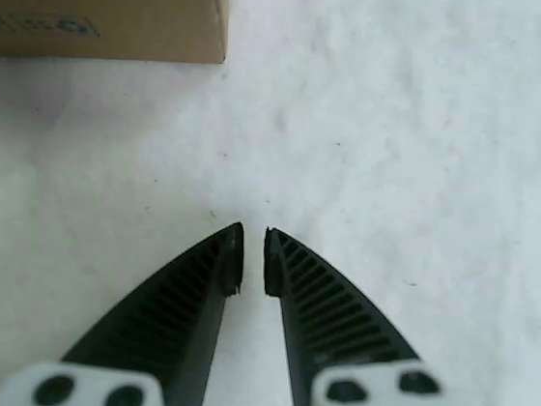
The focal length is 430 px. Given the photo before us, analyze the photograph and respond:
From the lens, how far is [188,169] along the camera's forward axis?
155mm

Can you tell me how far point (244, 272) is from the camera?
15.3 cm

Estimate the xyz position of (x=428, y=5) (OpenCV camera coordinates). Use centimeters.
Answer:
(5.9, -7.3, 16.1)

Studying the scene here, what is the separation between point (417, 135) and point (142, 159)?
10.0 centimetres

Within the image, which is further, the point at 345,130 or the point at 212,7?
the point at 345,130

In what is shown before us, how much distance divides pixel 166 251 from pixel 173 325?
0.061 meters

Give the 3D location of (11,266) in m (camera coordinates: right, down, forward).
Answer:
(-0.088, 0.021, 0.149)

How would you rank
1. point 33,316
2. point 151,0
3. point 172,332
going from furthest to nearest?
point 33,316 → point 151,0 → point 172,332

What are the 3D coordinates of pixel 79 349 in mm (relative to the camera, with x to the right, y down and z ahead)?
(-37, 29, 86)

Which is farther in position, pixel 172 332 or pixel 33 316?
pixel 33 316

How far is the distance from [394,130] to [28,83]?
0.132 metres

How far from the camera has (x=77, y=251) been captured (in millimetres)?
151

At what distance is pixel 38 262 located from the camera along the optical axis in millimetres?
150

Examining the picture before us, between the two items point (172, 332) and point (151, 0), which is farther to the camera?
point (151, 0)

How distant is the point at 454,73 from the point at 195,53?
0.094 meters

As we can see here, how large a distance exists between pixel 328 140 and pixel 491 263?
0.073m

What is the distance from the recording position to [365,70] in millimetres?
158

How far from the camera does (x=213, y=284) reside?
109mm

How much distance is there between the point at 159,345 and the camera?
0.088 metres

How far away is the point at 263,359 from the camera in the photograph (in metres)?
0.153

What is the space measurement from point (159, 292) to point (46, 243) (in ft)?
0.220

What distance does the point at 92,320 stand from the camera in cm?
15.0

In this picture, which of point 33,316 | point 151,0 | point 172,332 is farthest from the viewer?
point 33,316
